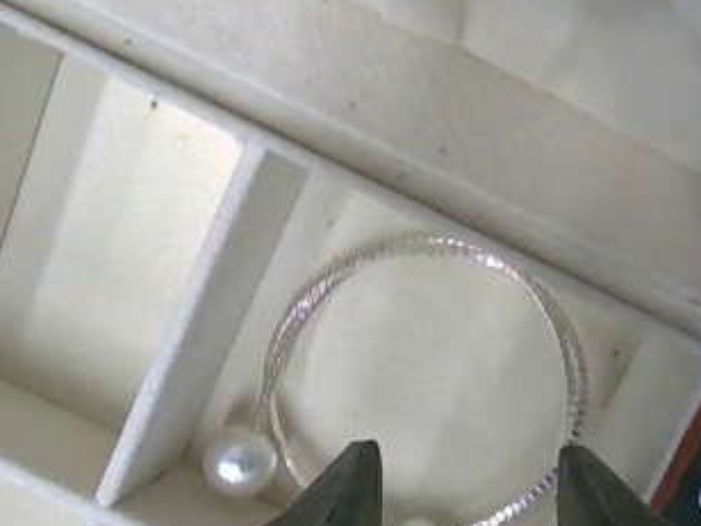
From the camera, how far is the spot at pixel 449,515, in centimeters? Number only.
19.6
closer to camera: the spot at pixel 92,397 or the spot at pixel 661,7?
spot at pixel 661,7
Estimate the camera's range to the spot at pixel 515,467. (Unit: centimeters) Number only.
19.2
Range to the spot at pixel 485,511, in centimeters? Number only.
19.4
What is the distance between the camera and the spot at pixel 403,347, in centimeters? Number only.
19.6
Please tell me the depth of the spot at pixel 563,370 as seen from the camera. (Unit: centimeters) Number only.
18.9
